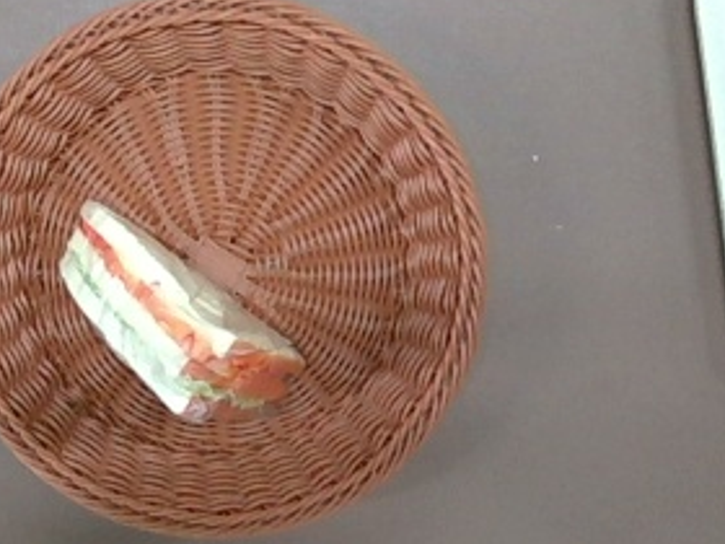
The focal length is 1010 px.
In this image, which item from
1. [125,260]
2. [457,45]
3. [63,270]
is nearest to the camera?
[125,260]

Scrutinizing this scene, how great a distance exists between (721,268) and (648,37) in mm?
141

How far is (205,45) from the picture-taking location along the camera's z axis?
0.538 m

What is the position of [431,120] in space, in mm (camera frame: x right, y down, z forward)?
(34, -77, 534)

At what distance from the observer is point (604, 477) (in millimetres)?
629

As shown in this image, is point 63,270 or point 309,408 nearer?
point 63,270

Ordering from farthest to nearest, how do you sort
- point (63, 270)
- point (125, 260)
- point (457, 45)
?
1. point (457, 45)
2. point (63, 270)
3. point (125, 260)

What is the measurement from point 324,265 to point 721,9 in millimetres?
263

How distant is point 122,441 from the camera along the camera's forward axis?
0.572 m

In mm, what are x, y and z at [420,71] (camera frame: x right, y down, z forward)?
(31, -112, 585)

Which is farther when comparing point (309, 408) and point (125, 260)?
point (309, 408)

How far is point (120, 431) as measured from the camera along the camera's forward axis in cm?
57.4

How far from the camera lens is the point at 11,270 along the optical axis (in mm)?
551

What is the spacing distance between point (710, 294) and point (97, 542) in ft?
1.309

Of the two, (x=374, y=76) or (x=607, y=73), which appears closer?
(x=374, y=76)

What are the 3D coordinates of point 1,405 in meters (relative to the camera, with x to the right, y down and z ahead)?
(-0.198, 0.073, 0.527)

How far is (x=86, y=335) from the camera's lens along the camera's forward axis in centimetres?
56.9

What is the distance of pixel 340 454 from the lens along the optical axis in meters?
0.570

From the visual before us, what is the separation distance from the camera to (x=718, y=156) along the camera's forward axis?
1.999ft

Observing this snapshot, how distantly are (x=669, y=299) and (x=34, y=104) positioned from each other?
381mm

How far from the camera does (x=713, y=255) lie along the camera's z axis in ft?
2.031

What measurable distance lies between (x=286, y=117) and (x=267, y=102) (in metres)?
0.013

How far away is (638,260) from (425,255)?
0.441 ft
